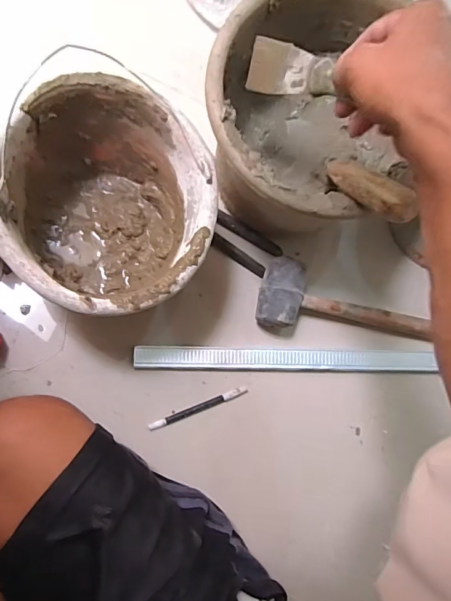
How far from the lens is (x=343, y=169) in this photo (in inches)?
19.84

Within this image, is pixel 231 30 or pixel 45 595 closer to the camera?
pixel 45 595

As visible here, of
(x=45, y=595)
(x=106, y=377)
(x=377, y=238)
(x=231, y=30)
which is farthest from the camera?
(x=377, y=238)

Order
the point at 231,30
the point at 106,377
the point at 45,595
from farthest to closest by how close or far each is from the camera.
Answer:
the point at 106,377
the point at 231,30
the point at 45,595

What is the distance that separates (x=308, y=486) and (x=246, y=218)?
393mm

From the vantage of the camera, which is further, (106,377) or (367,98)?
(106,377)

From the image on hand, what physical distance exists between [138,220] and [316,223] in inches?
9.46

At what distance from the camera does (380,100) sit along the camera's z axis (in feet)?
1.16

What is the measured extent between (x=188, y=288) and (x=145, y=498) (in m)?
0.32

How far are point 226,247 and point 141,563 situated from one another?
432mm

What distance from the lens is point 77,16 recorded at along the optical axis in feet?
2.49

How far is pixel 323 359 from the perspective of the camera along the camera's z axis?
2.119 feet

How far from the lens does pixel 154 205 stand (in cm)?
60.4

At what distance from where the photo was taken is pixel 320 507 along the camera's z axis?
0.61 metres

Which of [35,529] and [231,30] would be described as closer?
[35,529]

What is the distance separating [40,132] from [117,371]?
1.005ft

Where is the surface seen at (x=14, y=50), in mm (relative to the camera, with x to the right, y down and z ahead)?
(-336, -389, 708)

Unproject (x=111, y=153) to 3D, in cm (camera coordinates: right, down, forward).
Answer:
(-15.1, -18.7, 57.9)

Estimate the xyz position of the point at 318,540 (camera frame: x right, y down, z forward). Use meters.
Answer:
(0.132, 0.345, 0.597)

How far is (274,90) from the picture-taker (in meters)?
0.51

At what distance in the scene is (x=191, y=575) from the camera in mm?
404

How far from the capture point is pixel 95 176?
603mm
